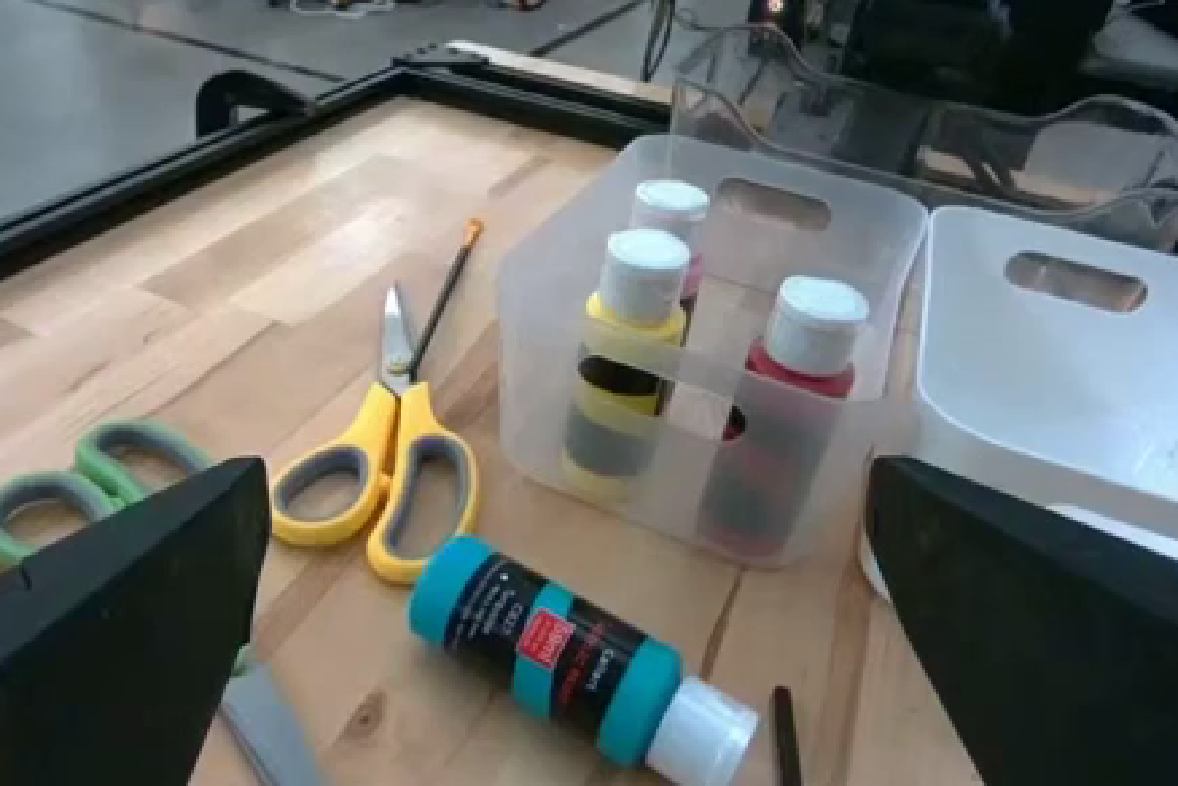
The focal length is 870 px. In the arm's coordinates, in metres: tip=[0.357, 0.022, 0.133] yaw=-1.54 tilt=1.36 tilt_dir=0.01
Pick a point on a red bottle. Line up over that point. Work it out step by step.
Red bottle: at (783, 405)
Where the gripper would land: below the picture
Offset right in the picture ≈ 0.086 m
Offset up in the picture ≈ 0.132 m
Picture right, in the arm's axes = (cos(yaw), sin(yaw)) = (cos(-1.54), sin(-1.54)) = (0.031, -1.000)
Picture up, in the arm's axes = (-sin(yaw), cos(yaw)) = (1.000, 0.031)
Move = offset right · picture right + offset up · picture up = 0.086 · (0.031, -1.000) + 0.132 · (1.000, 0.031) = (0.135, -0.082) m
Goal = tip + move = (0.357, 0.022) + (0.135, -0.082) = (0.492, -0.060) m
Distance to move = √(0.135² + (-0.082)²) = 0.158 m
Already lined up (within 0.02 m)? 0.158 ≥ 0.02, so no
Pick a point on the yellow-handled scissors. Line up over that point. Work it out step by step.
Yellow-handled scissors: at (385, 469)
Where the gripper would land: below the picture
Offset right in the picture ≈ -0.038 m
Offset up in the picture ≈ 0.169 m
Picture right, in the arm's axes = (cos(yaw), sin(yaw)) = (cos(-1.54), sin(-1.54)) = (0.031, -1.000)
Picture up, in the arm's axes = (-sin(yaw), cos(yaw)) = (1.000, 0.031)
Move = offset right · picture right + offset up · picture up = -0.038 · (0.031, -1.000) + 0.169 · (1.000, 0.031) = (0.168, 0.043) m
Goal = tip + move = (0.357, 0.022) + (0.168, 0.043) = (0.525, 0.065) m
Distance to move = √(0.168² + 0.043²) = 0.173 m
Already lined up (within 0.02 m)? 0.173 ≥ 0.02, so no
